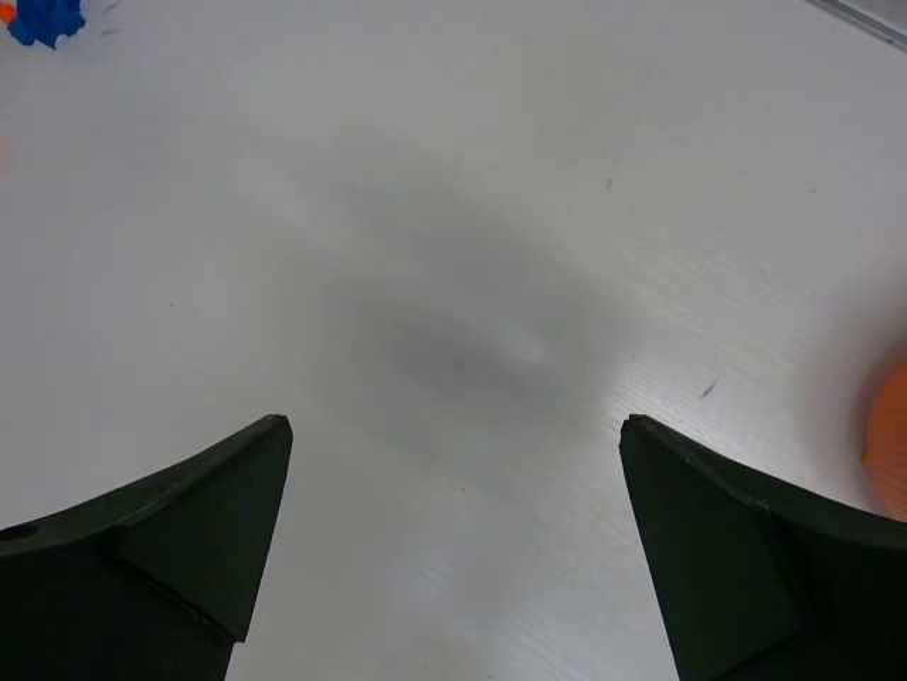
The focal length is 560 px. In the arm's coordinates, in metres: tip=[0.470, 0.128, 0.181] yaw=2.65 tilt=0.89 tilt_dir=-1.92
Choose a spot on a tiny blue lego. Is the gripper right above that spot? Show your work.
Tiny blue lego: pixel (46, 24)
Where the gripper would land: (511, 388)
Offset right in the image: about -0.321 m
Offset up in the image: about 0.252 m
Image right, in the arm's axes = (cos(yaw), sin(yaw)) = (cos(2.65), sin(2.65)) = (-0.882, 0.472)
Image up, in the arm's axes = (-sin(yaw), cos(yaw)) = (-0.472, -0.882)
Move = offset right * image right + offset up * image up = -0.321 * (-0.882, 0.472) + 0.252 * (-0.472, -0.882) = (0.164, -0.374) m
Goal = tip + move = (0.470, 0.128) + (0.164, -0.374) = (0.634, -0.246) m
Length of the move = sqrt(0.164^2 + (-0.374)^2) = 0.408 m
Lined up (within 0.02 m)? 0.408 >= 0.02, so no
